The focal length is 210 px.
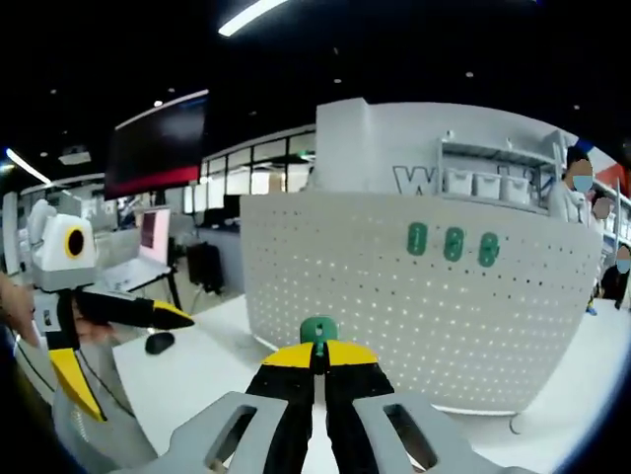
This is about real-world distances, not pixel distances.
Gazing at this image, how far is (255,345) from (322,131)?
114.25 inches

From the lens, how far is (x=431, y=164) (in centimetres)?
226.1

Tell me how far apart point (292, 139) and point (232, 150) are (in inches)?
74.59

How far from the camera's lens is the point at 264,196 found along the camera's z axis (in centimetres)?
39.6

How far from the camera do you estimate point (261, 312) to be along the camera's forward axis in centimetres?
46.9

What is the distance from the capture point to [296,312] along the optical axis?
405 mm

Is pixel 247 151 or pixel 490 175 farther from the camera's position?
pixel 247 151

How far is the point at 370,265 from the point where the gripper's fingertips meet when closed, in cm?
18.8

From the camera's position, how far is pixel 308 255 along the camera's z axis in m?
0.36

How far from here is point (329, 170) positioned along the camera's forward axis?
2.76m

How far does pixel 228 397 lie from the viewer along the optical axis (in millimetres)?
51

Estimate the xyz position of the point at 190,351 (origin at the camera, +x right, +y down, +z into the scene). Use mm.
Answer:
(-332, 273, 413)

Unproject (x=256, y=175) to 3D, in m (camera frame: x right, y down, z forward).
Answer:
(-1.396, -1.551, 4.340)

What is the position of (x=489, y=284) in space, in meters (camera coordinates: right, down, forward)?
(0.228, 0.054, 0.208)

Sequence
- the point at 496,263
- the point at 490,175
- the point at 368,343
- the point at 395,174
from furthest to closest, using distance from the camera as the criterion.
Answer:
the point at 395,174 → the point at 490,175 → the point at 368,343 → the point at 496,263

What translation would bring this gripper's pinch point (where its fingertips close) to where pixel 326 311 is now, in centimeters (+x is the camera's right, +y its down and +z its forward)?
(0.2, 6.4, 23.4)

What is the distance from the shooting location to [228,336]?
504 millimetres

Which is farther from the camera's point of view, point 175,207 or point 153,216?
point 175,207

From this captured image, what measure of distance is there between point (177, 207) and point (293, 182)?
125.77 inches

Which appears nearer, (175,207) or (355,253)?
(355,253)

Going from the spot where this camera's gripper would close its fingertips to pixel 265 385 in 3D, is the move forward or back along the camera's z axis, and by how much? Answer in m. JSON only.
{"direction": "back", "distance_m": 0.065}

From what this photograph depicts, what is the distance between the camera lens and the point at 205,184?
5.00m

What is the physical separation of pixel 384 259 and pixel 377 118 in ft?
9.63

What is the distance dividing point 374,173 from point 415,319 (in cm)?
271.4

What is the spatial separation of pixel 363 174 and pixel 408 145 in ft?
2.48

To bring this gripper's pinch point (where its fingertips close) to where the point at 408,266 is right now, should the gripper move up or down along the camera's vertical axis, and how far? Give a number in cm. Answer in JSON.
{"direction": "up", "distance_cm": 2.6}

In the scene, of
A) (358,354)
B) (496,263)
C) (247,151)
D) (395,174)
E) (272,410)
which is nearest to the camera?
(272,410)
